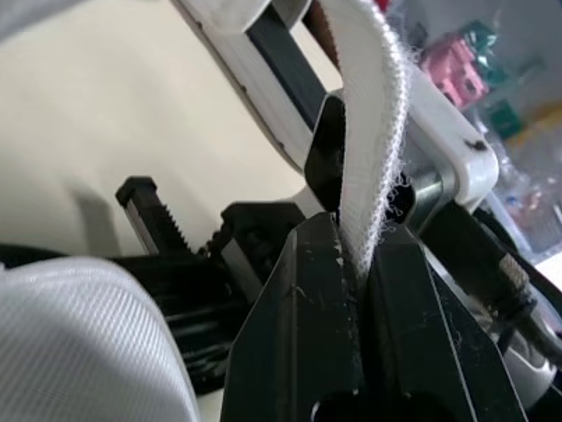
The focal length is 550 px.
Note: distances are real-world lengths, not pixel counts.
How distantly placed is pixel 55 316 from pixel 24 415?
0.017 metres

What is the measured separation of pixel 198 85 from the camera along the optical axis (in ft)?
1.107

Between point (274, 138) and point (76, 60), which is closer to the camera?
point (76, 60)

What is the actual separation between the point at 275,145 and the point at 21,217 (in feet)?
0.737

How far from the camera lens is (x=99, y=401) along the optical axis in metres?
0.096

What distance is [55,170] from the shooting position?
0.673 feet

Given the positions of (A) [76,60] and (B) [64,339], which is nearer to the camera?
(B) [64,339]

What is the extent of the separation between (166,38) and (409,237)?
294 mm

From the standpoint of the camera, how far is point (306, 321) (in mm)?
64

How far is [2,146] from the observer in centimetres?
19.0

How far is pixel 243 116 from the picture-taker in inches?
14.54

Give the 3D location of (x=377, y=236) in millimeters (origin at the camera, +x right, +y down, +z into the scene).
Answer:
(13, 3, 76)

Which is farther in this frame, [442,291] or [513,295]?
[513,295]

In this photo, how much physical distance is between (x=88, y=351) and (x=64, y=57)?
7.16 inches

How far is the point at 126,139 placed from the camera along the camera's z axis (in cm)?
24.9

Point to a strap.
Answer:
(382, 112)

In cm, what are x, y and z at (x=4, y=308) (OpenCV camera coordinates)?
(-4.6, 1.6, 9.3)

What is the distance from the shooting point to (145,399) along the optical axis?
0.103 meters
